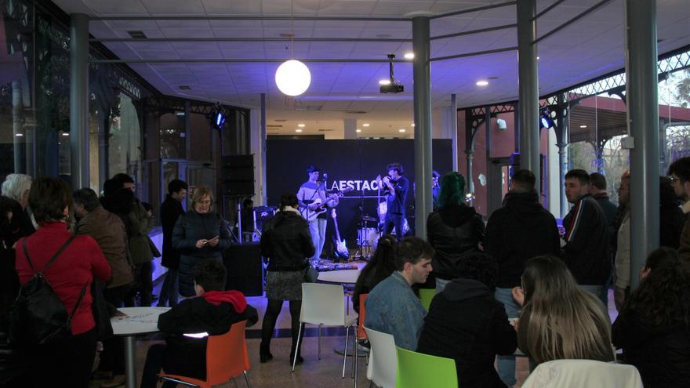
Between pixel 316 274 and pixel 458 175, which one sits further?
pixel 316 274

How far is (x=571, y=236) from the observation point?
4477 millimetres

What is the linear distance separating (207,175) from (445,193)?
1156 cm

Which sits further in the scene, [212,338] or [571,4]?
[571,4]

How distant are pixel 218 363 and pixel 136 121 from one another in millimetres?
9480

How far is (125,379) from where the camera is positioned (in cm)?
445

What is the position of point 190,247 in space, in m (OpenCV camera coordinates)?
(-1.47, 0.50, 5.88)

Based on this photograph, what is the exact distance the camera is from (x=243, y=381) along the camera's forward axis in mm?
5027

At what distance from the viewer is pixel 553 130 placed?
15.1 meters

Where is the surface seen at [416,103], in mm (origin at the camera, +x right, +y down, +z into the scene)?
(888, -1125, 7680)

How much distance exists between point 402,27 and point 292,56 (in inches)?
80.1

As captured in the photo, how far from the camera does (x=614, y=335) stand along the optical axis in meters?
2.81

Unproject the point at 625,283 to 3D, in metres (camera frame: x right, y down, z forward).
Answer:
(2.10, 0.67, 4.66)

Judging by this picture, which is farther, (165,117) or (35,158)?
(165,117)

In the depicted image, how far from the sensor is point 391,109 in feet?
55.7

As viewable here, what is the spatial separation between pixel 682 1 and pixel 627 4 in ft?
13.7

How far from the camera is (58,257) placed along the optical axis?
3.01 m

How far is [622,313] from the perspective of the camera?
2.82 m

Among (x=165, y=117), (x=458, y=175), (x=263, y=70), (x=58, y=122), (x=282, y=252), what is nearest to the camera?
(x=458, y=175)

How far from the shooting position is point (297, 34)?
28.5ft

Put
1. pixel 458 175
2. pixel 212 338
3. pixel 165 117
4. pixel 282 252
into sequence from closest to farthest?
1. pixel 212 338
2. pixel 458 175
3. pixel 282 252
4. pixel 165 117

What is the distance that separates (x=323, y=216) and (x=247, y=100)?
4.90 metres

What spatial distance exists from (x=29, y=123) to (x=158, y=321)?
390cm
